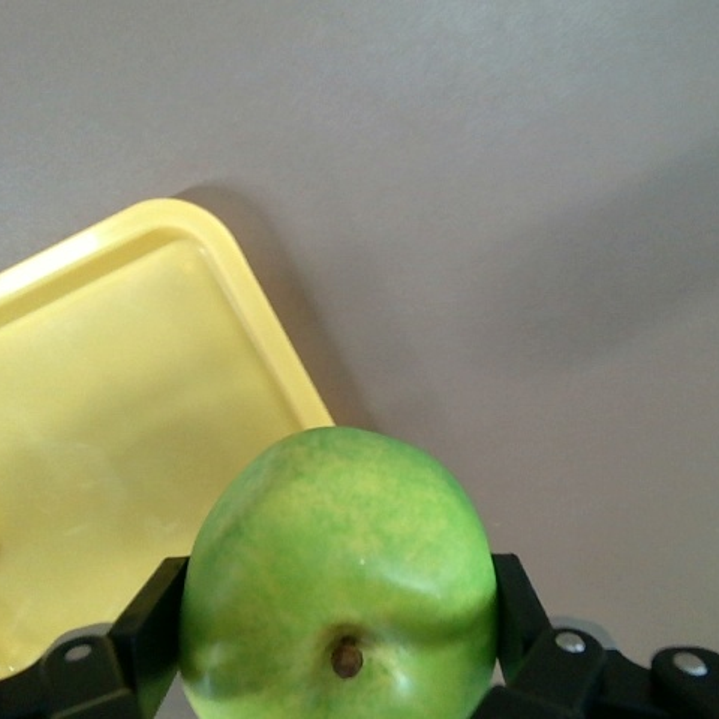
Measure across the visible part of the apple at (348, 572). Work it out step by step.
Actual size: about 7.2 cm
Edge pixels: (187, 572), (493, 572)
Size in the image = 493 - 187 = 306 px
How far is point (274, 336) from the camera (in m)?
0.31
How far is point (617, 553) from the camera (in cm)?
40.9
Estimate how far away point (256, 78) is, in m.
0.29
